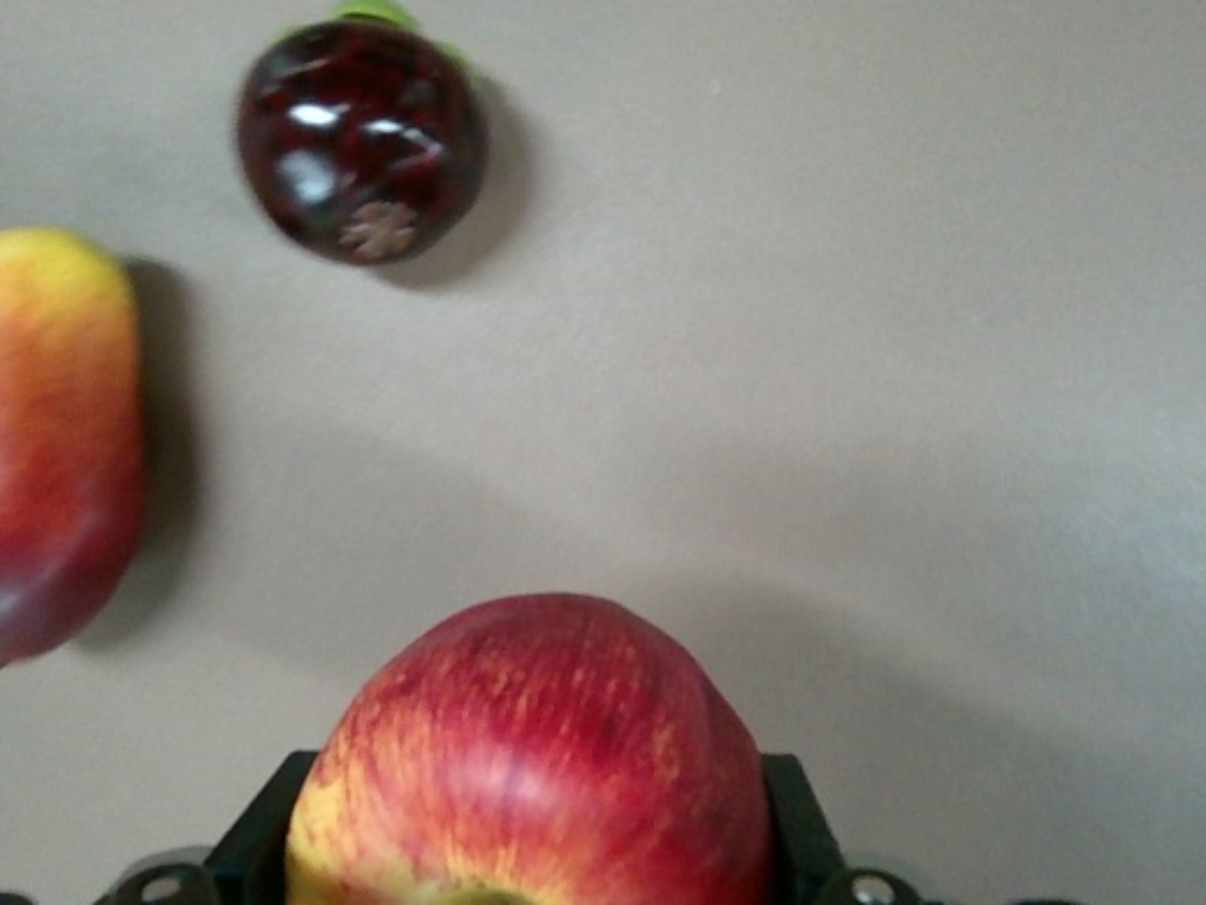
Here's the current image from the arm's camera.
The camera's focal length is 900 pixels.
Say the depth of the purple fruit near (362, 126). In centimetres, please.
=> ~20.3 cm
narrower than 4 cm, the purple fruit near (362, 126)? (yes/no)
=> no
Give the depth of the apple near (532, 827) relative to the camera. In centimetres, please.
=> ~10.7 cm
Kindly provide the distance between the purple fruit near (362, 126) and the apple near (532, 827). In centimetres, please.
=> ~16.2 cm
